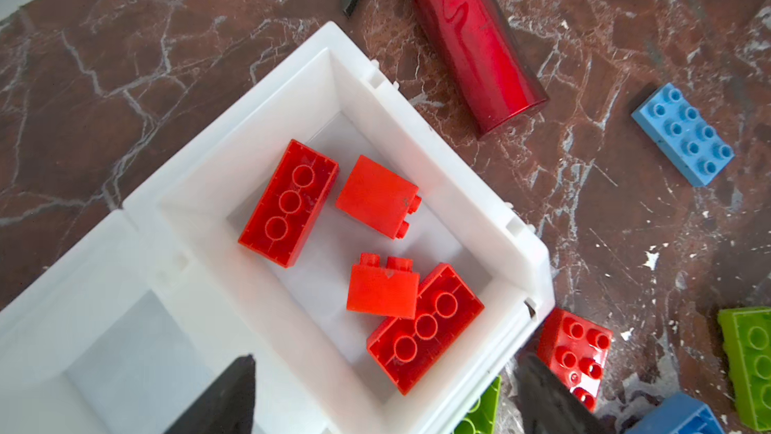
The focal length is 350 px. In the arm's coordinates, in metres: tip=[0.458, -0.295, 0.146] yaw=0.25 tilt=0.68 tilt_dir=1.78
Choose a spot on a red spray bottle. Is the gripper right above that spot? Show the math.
Red spray bottle: at (459, 14)
Where the gripper would land: (376, 312)
Offset right in the picture ~ 0.048 m
Offset up in the picture ~ 0.162 m
Picture right, in the arm's axes = (cos(yaw), sin(yaw)) = (cos(0.25), sin(0.25)) = (0.969, 0.247)
Picture up, in the arm's axes = (-sin(yaw), cos(yaw)) = (-0.247, 0.969)
Move = offset right * picture right + offset up * picture up = 0.048 * (0.969, 0.247) + 0.162 * (-0.247, 0.969) = (0.006, 0.169) m
Goal = tip + move = (0.458, -0.295) + (0.006, 0.169) = (0.464, -0.126) m
Length of the move = sqrt(0.006**2 + 0.169**2) = 0.169 m
Lined up (within 0.02 m)? 0.169 >= 0.02, so no
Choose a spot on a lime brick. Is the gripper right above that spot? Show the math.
Lime brick: at (761, 370)
Where the gripper would land: (376, 312)
Offset right in the picture ~ 0.243 m
Offset up in the picture ~ -0.035 m
Picture right, in the arm's axes = (cos(yaw), sin(yaw)) = (cos(0.25), sin(0.25)) = (0.969, 0.247)
Picture up, in the arm's axes = (-sin(yaw), cos(yaw)) = (-0.247, 0.969)
Move = offset right * picture right + offset up * picture up = 0.243 * (0.969, 0.247) + (-0.035) * (-0.247, 0.969) = (0.244, 0.026) m
Goal = tip + move = (0.458, -0.295) + (0.244, 0.026) = (0.702, -0.269) m
Length of the move = sqrt(0.244**2 + 0.026**2) = 0.245 m
Lined up (within 0.02 m)? 0.245 >= 0.02, so no
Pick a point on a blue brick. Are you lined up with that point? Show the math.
Blue brick: at (667, 118)
Where the gripper would land: (376, 312)
Offset right in the picture ~ 0.201 m
Offset up in the picture ~ 0.118 m
Picture right, in the arm's axes = (cos(yaw), sin(yaw)) = (cos(0.25), sin(0.25)) = (0.969, 0.247)
Picture up, in the arm's axes = (-sin(yaw), cos(yaw)) = (-0.247, 0.969)
Move = offset right * picture right + offset up * picture up = 0.201 * (0.969, 0.247) + 0.118 * (-0.247, 0.969) = (0.166, 0.164) m
Goal = tip + move = (0.458, -0.295) + (0.166, 0.164) = (0.624, -0.131) m
Length of the move = sqrt(0.166**2 + 0.164**2) = 0.233 m
Lined up (within 0.02 m)? 0.233 >= 0.02, so no
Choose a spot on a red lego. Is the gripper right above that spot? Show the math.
Red lego: at (282, 220)
Where the gripper would land: (376, 312)
Offset right in the picture ~ -0.056 m
Offset up in the picture ~ 0.051 m
Picture right, in the arm's axes = (cos(yaw), sin(yaw)) = (cos(0.25), sin(0.25)) = (0.969, 0.247)
Picture up, in the arm's axes = (-sin(yaw), cos(yaw)) = (-0.247, 0.969)
Move = offset right * picture right + offset up * picture up = -0.056 * (0.969, 0.247) + 0.051 * (-0.247, 0.969) = (-0.067, 0.036) m
Goal = tip + move = (0.458, -0.295) + (-0.067, 0.036) = (0.391, -0.259) m
Length of the move = sqrt((-0.067)**2 + 0.036**2) = 0.076 m
Lined up (within 0.02 m)? 0.076 >= 0.02, so no
